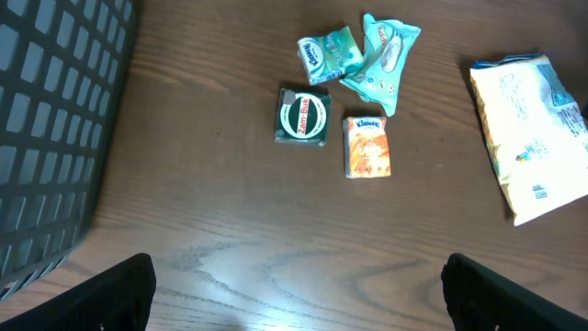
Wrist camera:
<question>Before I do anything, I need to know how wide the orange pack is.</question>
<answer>5.1 cm</answer>
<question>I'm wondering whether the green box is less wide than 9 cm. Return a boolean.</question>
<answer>True</answer>
